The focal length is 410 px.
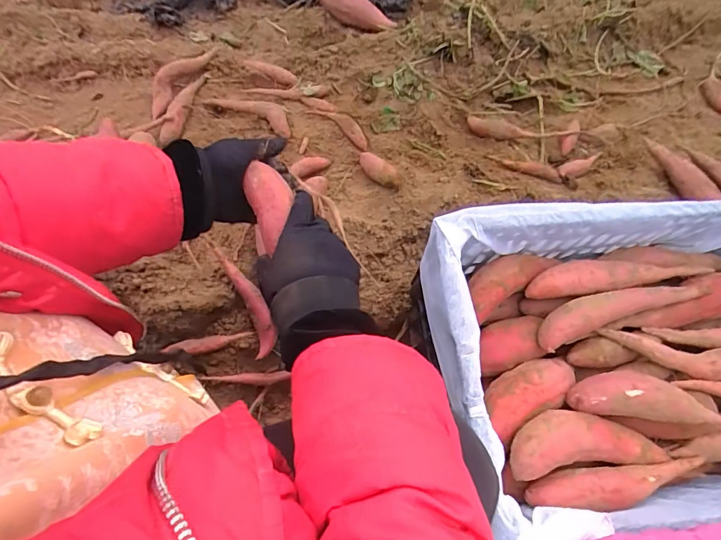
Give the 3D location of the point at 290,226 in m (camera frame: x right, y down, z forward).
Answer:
(-0.066, -0.040, 0.383)

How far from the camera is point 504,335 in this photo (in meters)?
0.52

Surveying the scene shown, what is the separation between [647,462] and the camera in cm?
45.3

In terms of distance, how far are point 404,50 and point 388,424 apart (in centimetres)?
85.1

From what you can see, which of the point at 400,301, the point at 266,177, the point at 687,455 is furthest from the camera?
the point at 400,301

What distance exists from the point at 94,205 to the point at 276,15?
841 millimetres

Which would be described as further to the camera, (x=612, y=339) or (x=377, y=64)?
(x=377, y=64)

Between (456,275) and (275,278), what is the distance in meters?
0.21

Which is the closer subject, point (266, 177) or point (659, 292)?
point (266, 177)

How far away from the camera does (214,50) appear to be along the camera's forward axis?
0.87 m

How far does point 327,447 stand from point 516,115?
787 mm

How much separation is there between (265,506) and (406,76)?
840 mm

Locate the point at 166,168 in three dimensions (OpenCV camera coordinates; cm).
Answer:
(-17.0, -8.9, 35.8)

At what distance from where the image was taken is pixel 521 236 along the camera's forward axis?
514 millimetres

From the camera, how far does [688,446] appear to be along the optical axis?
0.47 meters

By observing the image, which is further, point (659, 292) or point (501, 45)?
point (501, 45)

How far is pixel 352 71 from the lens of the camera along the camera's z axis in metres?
0.88

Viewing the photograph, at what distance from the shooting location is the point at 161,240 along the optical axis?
1.240 ft

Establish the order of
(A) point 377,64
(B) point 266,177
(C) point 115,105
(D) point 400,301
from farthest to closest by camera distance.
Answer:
(A) point 377,64
(C) point 115,105
(D) point 400,301
(B) point 266,177

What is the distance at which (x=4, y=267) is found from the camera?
0.20 m

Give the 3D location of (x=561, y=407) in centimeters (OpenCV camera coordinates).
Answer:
(23.9, 16.4, 48.4)

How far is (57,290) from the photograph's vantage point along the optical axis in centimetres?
22.8

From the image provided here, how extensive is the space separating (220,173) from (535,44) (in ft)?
2.45
